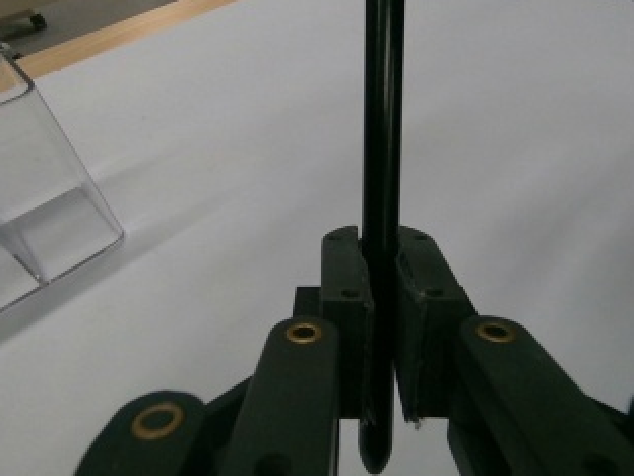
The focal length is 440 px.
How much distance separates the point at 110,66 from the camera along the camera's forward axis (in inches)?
13.50

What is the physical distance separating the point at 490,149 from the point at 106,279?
0.710 ft

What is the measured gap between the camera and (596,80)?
0.289 metres

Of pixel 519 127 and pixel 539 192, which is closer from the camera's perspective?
pixel 539 192

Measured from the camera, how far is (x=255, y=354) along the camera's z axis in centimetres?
18.0

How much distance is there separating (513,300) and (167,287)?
155 mm

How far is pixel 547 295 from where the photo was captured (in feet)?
0.614

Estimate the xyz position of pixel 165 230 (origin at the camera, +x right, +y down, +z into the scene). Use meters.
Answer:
(-0.078, -0.004, 0.228)

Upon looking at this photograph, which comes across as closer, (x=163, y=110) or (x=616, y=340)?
(x=616, y=340)

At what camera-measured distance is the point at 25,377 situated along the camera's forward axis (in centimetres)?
18.2

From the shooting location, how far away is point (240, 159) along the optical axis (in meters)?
0.261

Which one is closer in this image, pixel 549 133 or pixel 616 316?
pixel 616 316

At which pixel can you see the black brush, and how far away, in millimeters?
(383, 147), 75 millimeters

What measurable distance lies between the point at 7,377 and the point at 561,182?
276 mm

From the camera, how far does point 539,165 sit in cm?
23.9

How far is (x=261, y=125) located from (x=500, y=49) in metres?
0.191

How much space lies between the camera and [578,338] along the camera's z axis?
0.569ft

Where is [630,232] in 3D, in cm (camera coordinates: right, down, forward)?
(15.0, -0.2, 20.5)
